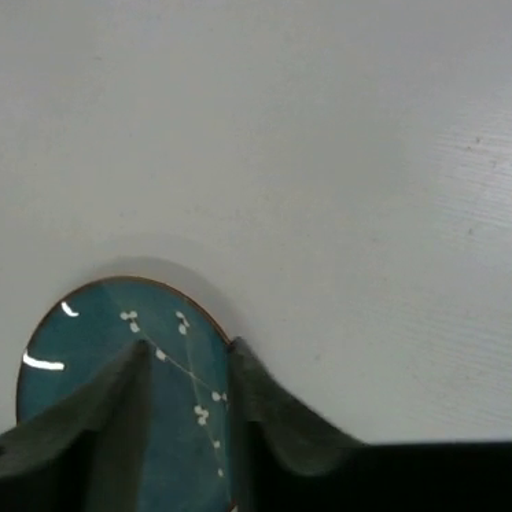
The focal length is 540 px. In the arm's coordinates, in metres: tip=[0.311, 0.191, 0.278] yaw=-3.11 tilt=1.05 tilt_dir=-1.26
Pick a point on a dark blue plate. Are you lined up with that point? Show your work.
Dark blue plate: pixel (185, 498)
Where the gripper would land, going straight down: (353, 339)
Offset right in the image: about -0.124 m
Offset up in the image: about -0.117 m
Image right, in the arm's axes = (cos(yaw), sin(yaw)) = (cos(-3.11), sin(-3.11)) = (-1.000, -0.032)
Image up, in the arm's axes = (-sin(yaw), cos(yaw)) = (0.032, -1.000)
Move = offset right * image right + offset up * image up = -0.124 * (-1.000, -0.032) + (-0.117) * (0.032, -1.000) = (0.120, 0.121) m
Goal = tip + move = (0.311, 0.191) + (0.120, 0.121) = (0.431, 0.312) m
Length of the move = sqrt(0.120^2 + 0.121^2) = 0.170 m
Lined up (within 0.02 m)? 0.170 >= 0.02, so no
